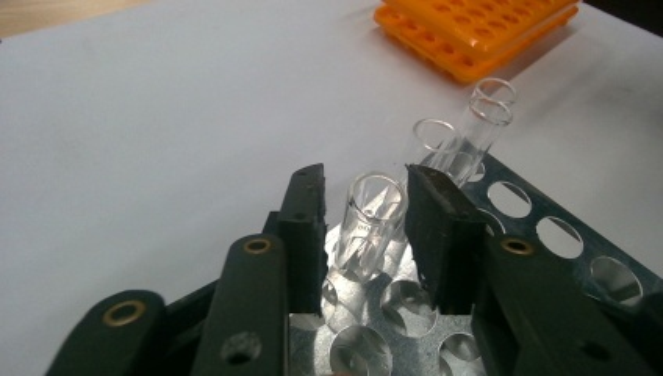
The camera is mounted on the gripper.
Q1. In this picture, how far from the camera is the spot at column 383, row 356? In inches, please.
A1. ~3.4 inches

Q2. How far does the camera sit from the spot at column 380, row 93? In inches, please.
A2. ~11.5 inches

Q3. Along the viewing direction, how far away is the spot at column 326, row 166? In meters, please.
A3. ~0.237 meters

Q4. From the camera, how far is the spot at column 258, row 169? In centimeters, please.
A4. ~22.8 centimeters

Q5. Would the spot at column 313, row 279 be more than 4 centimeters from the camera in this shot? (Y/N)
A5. Y

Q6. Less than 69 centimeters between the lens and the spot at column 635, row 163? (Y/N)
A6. Y

